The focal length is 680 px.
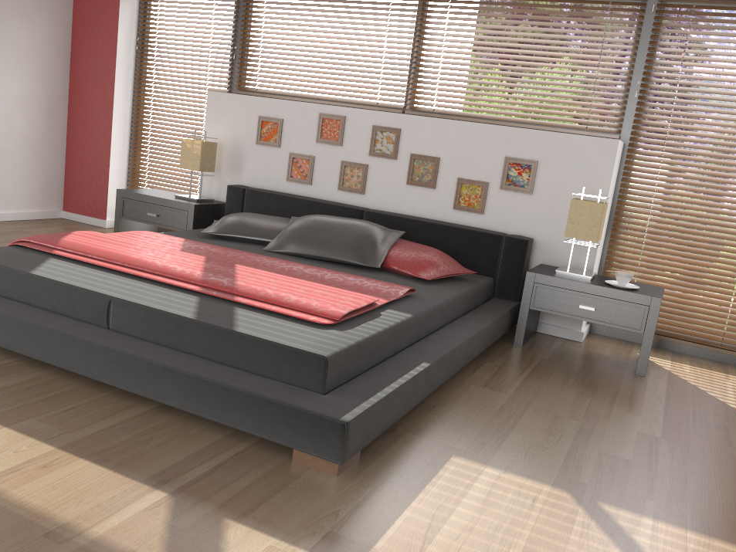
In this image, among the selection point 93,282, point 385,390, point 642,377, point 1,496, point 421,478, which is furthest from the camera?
point 642,377

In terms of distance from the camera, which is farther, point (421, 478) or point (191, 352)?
point (191, 352)

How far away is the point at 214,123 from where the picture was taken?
5028mm

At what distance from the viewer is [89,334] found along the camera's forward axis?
2475mm

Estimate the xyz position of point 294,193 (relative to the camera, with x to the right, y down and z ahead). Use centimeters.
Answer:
(-52, -58, 481)

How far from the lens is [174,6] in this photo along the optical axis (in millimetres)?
5394

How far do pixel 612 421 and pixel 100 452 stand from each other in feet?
6.51

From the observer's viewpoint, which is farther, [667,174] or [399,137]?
[399,137]

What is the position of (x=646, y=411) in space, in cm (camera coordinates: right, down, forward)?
(123, 60, 302)

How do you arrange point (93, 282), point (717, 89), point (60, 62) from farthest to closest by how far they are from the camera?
point (60, 62) → point (717, 89) → point (93, 282)

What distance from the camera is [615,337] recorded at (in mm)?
4311

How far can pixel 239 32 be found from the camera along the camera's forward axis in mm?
5203

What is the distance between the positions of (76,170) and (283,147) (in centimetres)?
212

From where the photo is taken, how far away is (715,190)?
13.0ft

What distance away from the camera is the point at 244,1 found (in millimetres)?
5121

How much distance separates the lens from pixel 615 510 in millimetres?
2094

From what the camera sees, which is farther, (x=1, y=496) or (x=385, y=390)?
(x=385, y=390)

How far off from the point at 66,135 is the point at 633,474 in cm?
522

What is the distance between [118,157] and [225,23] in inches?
57.0

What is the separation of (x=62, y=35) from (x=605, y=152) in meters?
4.36

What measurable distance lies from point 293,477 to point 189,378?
0.49 meters

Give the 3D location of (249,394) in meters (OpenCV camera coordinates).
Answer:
(-0.37, 0.37, 2.15)

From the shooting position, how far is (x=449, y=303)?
3300 millimetres
